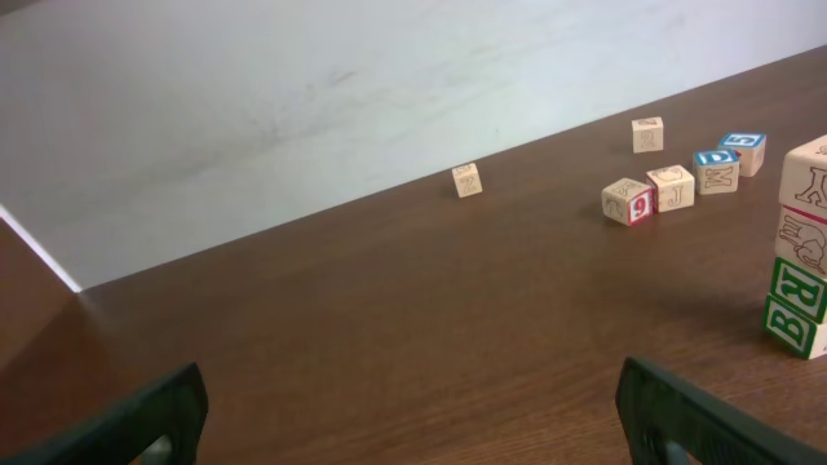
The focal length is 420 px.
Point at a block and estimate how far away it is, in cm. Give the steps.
Pixel: (627, 198)
Edge pixels: (621, 220), (633, 181)
Apparent size = sqrt((633 - 621)^2 + (220 - 181)^2) = 41 px
Actual size: about 3.7 cm
Distance = focal length * actual size / apparent size = 420 * 3.7 / 41 = 37.9 cm
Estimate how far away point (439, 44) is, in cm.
54.4
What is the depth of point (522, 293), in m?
0.347
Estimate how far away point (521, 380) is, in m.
0.279
